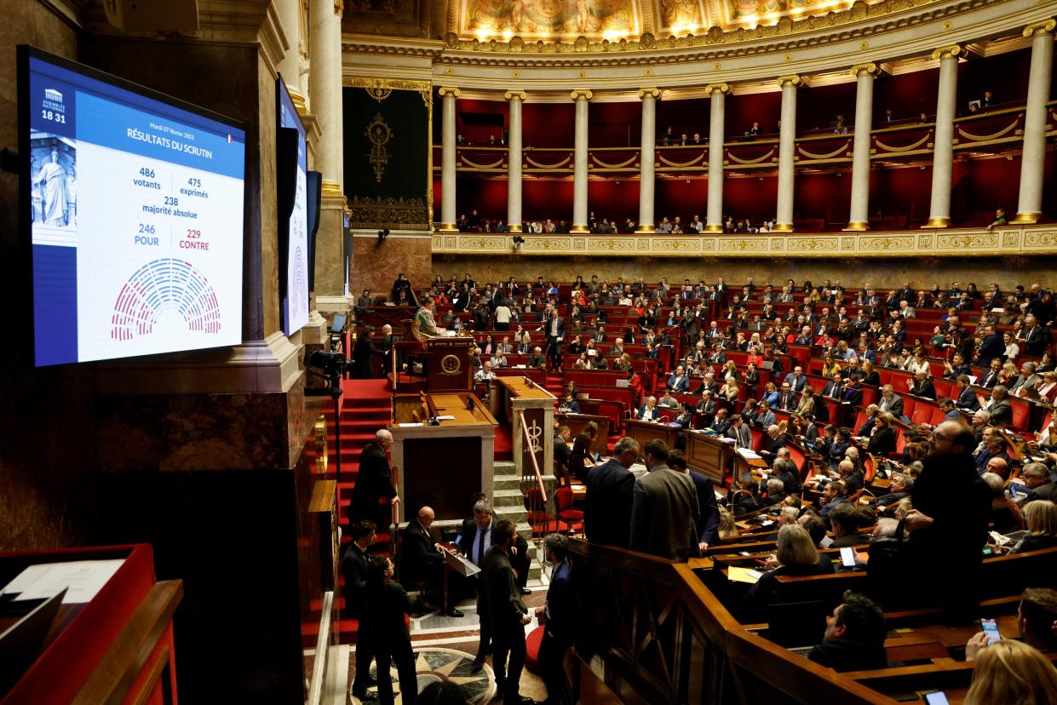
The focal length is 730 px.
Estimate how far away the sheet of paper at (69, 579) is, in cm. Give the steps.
Edges: (0, 592), (125, 560)
Actual size ≈ 30.0 cm
Size in pixels = √((125 − 0)² + (592 − 560)²) = 129 px
Distance from the camera = focal length × actual size ÷ size in pixels = 730 × 30.0 ÷ 129 = 169.8 cm
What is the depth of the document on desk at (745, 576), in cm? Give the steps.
Edges: (727, 570), (763, 574)
Actual size ≈ 24.3 cm
Size in pixels = √((763 − 727)² + (574 − 570)²) = 36 px
Distance from the camera = focal length × actual size ÷ size in pixels = 730 × 24.3 ÷ 36 = 492.8 cm
